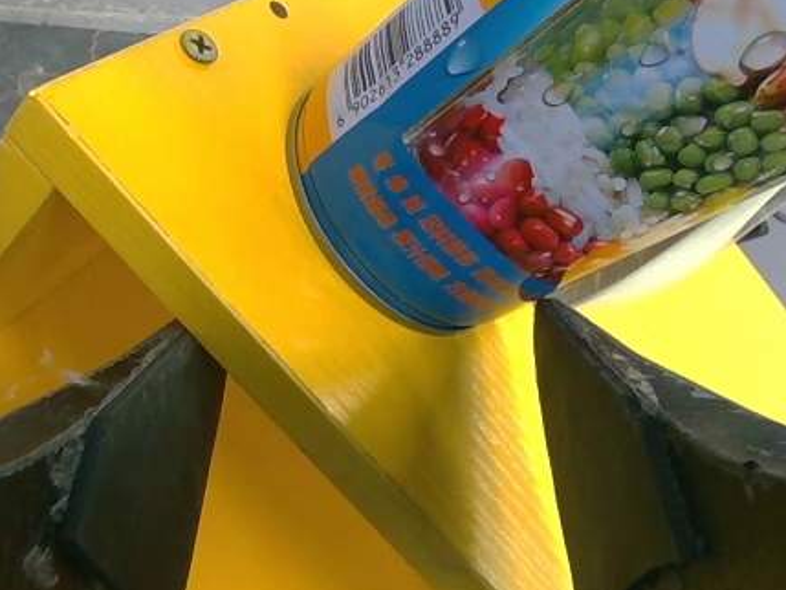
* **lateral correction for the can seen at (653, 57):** Right
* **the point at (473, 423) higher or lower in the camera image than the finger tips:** Lower
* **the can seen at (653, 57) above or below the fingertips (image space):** Above
